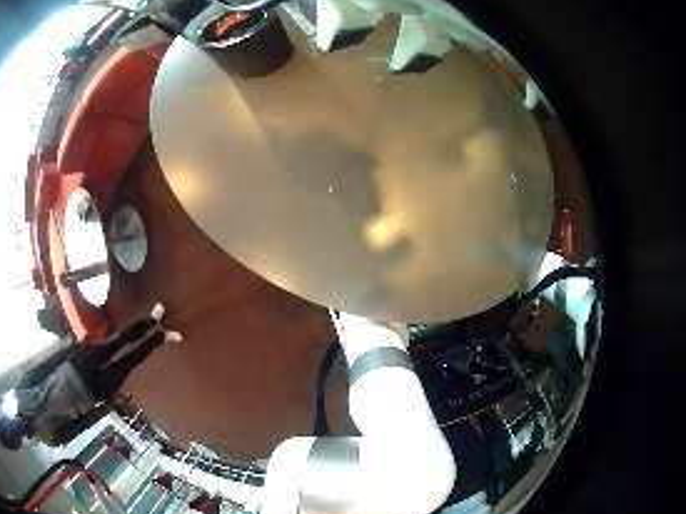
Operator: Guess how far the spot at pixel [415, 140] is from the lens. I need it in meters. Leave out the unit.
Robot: 0.245
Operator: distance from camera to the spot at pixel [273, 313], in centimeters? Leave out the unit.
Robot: 110.8
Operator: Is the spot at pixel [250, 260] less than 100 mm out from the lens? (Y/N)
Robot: N
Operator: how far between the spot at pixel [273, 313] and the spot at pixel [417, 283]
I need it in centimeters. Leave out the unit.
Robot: 104.6
